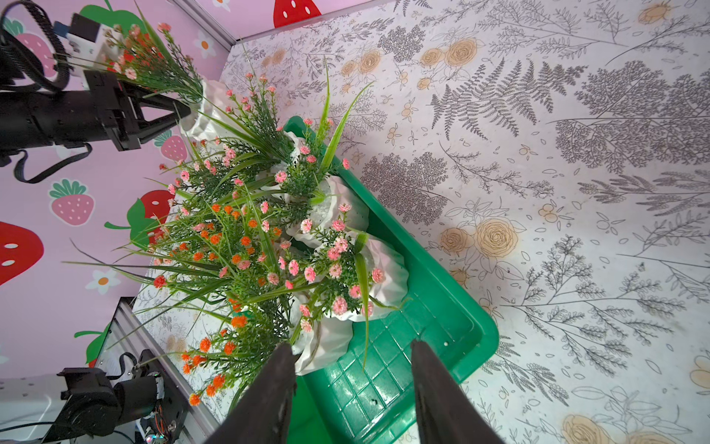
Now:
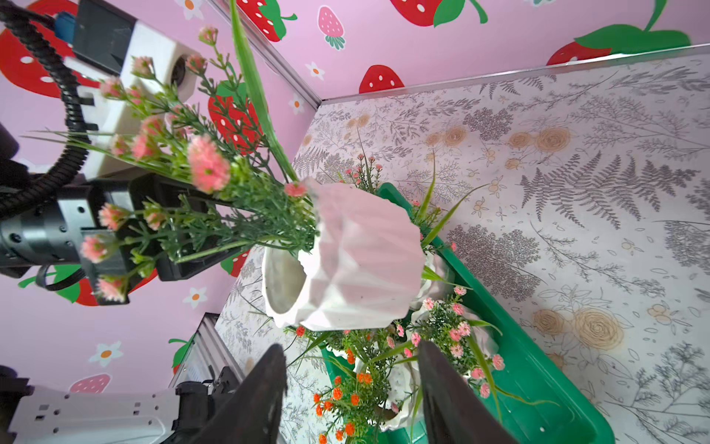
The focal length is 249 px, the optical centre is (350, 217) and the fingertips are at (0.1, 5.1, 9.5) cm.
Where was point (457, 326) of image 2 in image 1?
[333, 243]
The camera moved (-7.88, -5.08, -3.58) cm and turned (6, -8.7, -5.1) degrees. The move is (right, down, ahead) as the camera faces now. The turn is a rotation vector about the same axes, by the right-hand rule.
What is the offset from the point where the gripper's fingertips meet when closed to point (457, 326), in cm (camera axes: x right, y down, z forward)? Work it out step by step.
Match in image 1: (333, 243)
Lens distortion: small
Corrected for the turn = (333, 243) rotated by (-6, 8.7, 5.1) degrees = (367, 270)
Disparity in x = 367 − 457 = -90 px
Pixels from centre = 367 − 350 = 17 px
Depth = (focal length × move right − pixels from centre × move ahead) ÷ disparity = (249 × (-7.88) − 17 × (-3.58)) ÷ (-90) = (-1962.12 − (-60.86)) ÷ (-90) = -1901.26 ÷ (-90) = 21.1 cm
Right of the camera ≈ 9.0 cm
Down from the camera ≈ 8.6 cm
From the fingertips = (right, down, depth) − fingertips = (9.0, 8.6, 21.1) − (0.1, 5.1, 9.5) = (8.9, 3.5, 11.6) cm
Would the fingertips close on that exact spot? no
